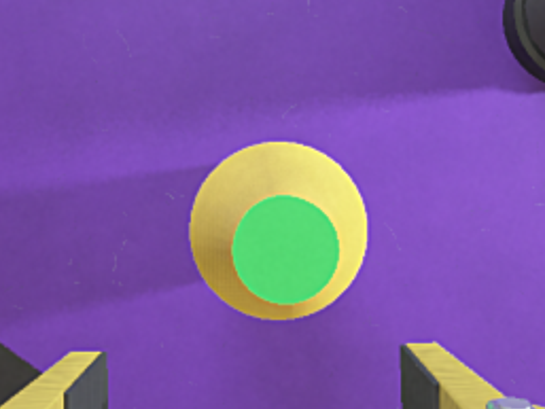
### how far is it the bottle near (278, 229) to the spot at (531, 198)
roughly 0.263 m

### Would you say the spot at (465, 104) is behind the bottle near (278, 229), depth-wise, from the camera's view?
yes

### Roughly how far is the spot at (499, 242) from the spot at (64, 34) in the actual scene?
roughly 0.306 m

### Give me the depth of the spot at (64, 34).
roughly 0.353 m

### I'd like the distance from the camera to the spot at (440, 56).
roughly 0.360 m

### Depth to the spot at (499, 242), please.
roughly 0.366 m

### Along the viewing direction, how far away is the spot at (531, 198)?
roughly 0.366 m

